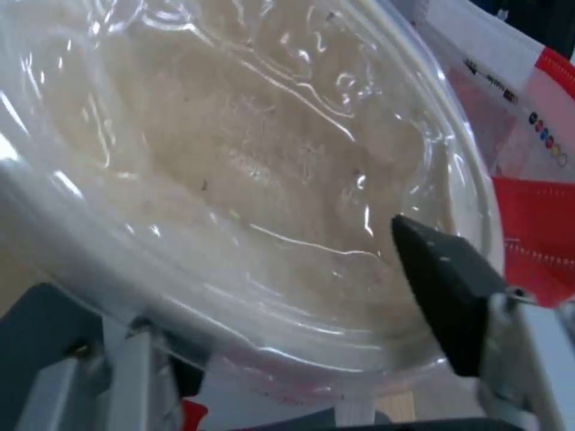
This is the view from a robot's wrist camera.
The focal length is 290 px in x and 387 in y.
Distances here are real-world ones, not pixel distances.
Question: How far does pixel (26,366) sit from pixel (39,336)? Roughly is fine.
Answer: Approximately 2 centimetres

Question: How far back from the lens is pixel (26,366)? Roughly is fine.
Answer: Approximately 24 centimetres

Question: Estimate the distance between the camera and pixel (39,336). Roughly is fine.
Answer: Approximately 26 centimetres

